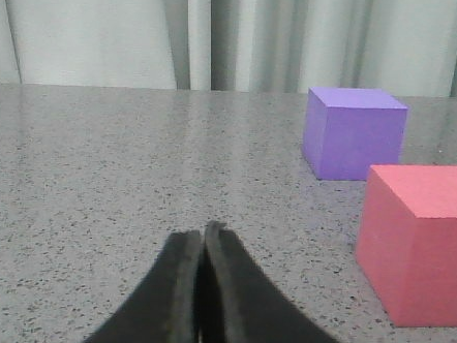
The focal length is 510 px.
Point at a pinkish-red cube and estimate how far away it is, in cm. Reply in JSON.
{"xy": [444, 246], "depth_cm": 22.8}
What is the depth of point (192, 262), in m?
0.095
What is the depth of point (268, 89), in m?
0.681
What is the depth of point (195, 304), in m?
0.095
